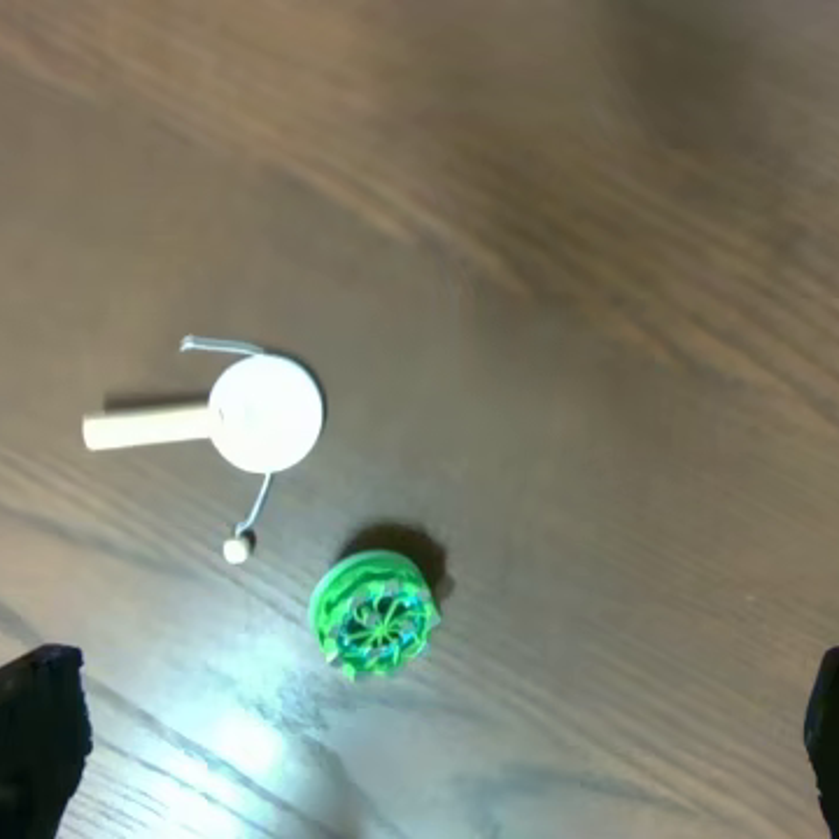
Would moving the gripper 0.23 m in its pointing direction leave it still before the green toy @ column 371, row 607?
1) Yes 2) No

2) No

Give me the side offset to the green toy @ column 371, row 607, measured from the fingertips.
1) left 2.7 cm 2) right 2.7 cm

1) left 2.7 cm

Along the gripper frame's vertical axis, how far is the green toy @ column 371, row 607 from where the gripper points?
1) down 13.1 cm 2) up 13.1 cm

1) down 13.1 cm

